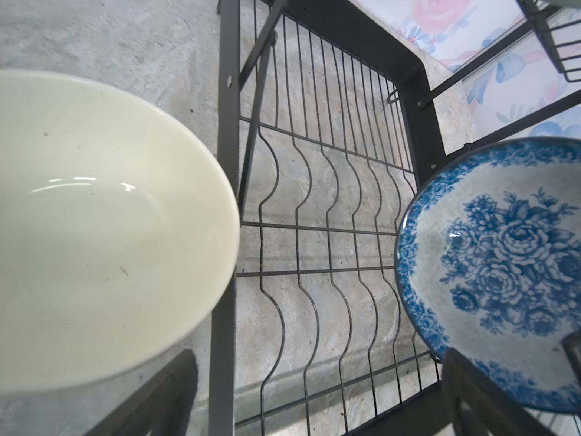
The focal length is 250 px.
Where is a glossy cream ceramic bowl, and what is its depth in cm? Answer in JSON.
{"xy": [84, 229], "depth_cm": 15.9}
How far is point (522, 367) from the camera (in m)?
0.128
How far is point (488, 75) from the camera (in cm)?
67.3
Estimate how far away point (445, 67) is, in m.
0.633
